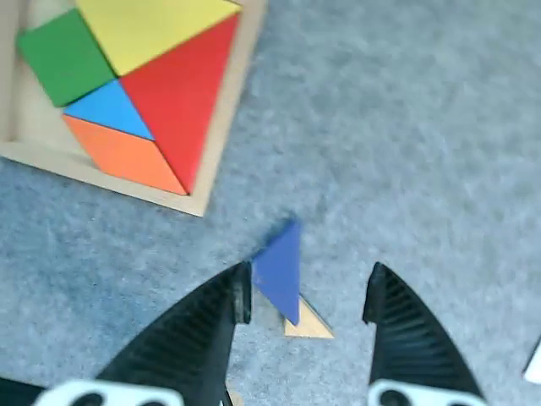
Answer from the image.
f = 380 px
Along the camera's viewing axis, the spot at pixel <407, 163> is 215 millimetres out.
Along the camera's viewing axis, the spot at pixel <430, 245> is 233 millimetres out.
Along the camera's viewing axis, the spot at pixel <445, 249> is 234 millimetres out.
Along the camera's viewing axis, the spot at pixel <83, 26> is 182 millimetres out.
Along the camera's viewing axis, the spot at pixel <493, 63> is 197 millimetres out.
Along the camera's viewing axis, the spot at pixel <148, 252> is 234 millimetres out.
